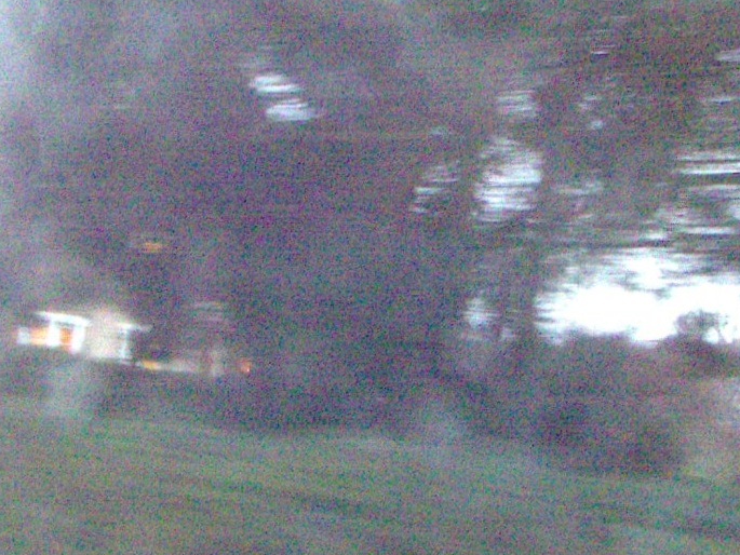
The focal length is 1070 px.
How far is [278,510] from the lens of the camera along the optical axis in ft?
13.9

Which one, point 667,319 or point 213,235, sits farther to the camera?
point 213,235

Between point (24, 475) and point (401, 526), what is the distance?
2045mm

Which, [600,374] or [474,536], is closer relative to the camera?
[474,536]

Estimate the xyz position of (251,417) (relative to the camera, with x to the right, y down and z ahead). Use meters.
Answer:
(-0.61, 0.68, 5.38)

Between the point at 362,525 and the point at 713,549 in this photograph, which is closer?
the point at 713,549

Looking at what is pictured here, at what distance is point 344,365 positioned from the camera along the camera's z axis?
17.5 ft

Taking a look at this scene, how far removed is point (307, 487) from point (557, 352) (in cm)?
449

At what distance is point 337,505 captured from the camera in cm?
411

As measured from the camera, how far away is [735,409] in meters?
17.9

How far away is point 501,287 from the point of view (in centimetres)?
630

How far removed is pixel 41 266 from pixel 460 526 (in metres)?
5.83

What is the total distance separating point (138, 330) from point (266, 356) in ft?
16.1

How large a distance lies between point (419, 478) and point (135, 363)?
686cm

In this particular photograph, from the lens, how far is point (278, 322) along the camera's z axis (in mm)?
5867

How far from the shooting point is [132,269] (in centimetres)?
992

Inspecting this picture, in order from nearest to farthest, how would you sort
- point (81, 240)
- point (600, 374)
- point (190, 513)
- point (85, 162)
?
1. point (190, 513)
2. point (85, 162)
3. point (81, 240)
4. point (600, 374)

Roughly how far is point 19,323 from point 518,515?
586cm

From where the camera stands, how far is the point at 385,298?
5201 millimetres

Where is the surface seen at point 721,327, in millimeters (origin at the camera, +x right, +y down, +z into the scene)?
(3937, 565, 12272)

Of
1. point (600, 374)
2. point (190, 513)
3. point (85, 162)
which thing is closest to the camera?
point (190, 513)

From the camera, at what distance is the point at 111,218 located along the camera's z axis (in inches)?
375

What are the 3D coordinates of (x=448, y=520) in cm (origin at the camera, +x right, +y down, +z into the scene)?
(29, 86, 388)
